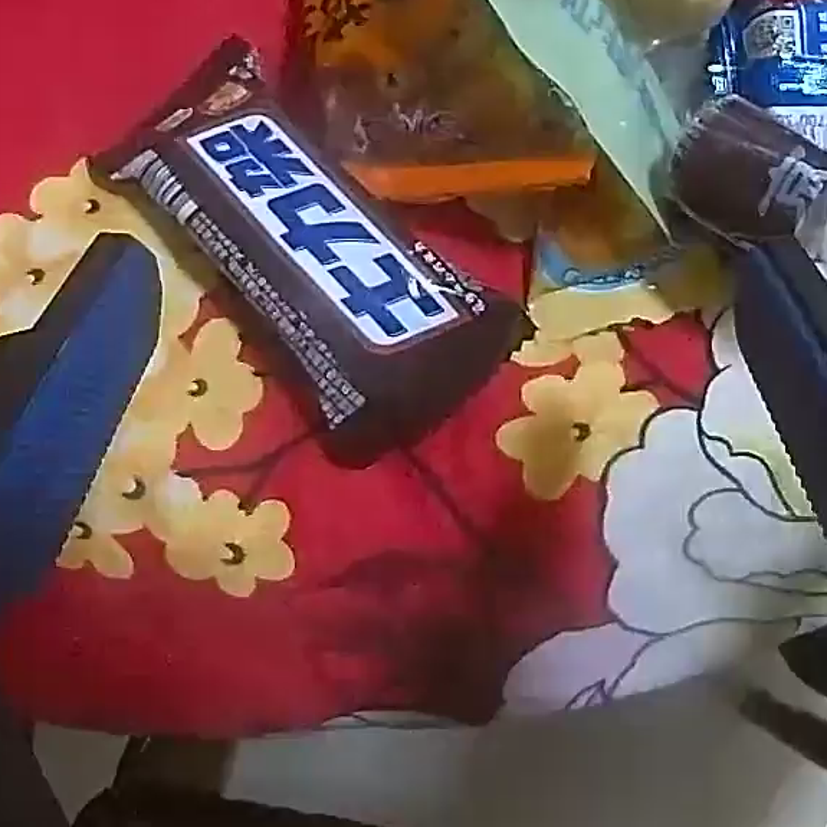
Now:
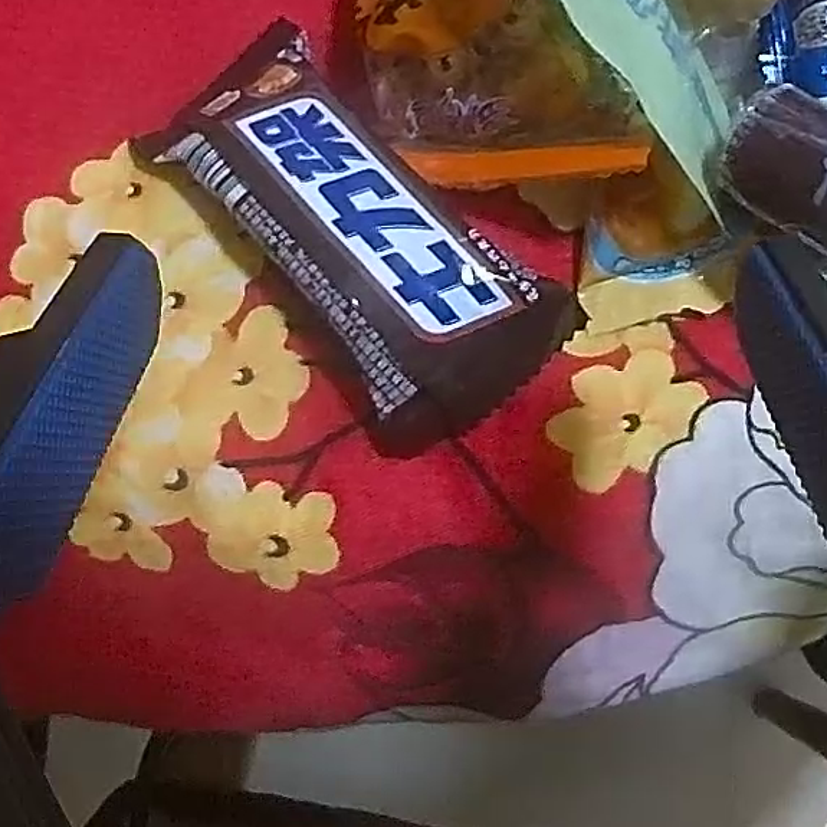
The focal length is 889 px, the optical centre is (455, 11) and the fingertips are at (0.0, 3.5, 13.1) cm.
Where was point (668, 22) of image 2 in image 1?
[613, 34]
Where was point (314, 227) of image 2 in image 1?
[263, 242]
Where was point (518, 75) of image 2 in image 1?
[463, 90]
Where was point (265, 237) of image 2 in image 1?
[216, 251]
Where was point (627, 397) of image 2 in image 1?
[577, 406]
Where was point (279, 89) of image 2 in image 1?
[230, 106]
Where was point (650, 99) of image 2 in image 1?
[593, 114]
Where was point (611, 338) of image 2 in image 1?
[560, 348]
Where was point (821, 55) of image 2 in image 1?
[770, 65]
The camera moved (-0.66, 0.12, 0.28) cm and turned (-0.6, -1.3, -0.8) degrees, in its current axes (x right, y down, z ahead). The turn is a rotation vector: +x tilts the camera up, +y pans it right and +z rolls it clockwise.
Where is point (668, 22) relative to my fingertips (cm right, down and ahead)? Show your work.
Same point in image 1: (613, 34)
Lens distortion: too large to triangulate
Depth by eye ≈ 17.8 cm
Right of the camera = (x - centre x) * depth / focal length = (668 - 455) * 17.8 / 889 = 4.3 cm
Down from the camera = (y - centre y) * depth / focal length = (22 - 11) * 17.8 / 889 = 0.2 cm
Offset = (right, down, depth) - fingertips = (4.3, 0.2, 17.8) - (0.0, 3.5, 13.1) = (4.3, -3.3, 4.7) cm
Is that point where the fingertips would close? no
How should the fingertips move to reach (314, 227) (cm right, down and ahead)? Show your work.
Same point in image 1: (263, 242)
Lens distortion: too large to triangulate
Depth by eye ≈ 15.1 cm
Right of the camera ≈ -2.5 cm
Down from the camera ≈ 3.8 cm
Offset = (right, down, depth) - fingertips = (-2.5, 3.8, 15.1) - (0.0, 3.5, 13.1) = (-2.5, 0.3, 2.0) cm
Is that point where the fingertips would close? no
